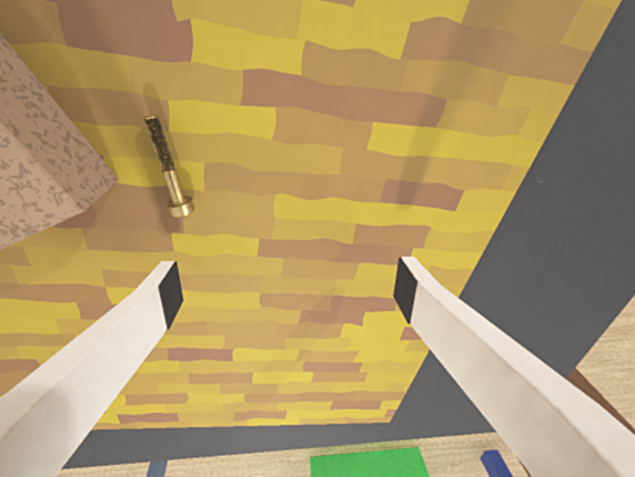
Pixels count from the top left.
<question>tool tip to the bolt, distance please
(Unit: millimetres)</question>
<answer>The bolt is 74 mm away.</answer>
<question>Does the direction the gripper faces take it within 7 mm of the spot at pixel [259, 247]?</question>
<answer>no</answer>
<question>Which one, up or down in the camera frame, makes the tool point straight at the spot at pixel [270, 237]?</question>
<answer>Go up.</answer>
<question>Alignment to the box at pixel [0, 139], two components please: lateral and vertical. (Unit: millimetres)</question>
<answer>You'd go 92 mm to the left and 71 mm up.</answer>
<question>Given the gripper's current pointing direction, how far ahead of the fingertips is the spot at pixel [474, 294] in millimetres?</question>
<answer>Around 38 mm forward.</answer>
<question>What is the remaining forward travel for the fingers to reach the spot at pixel [270, 237] in millimetres?</question>
<answer>Around 20 mm to go.</answer>
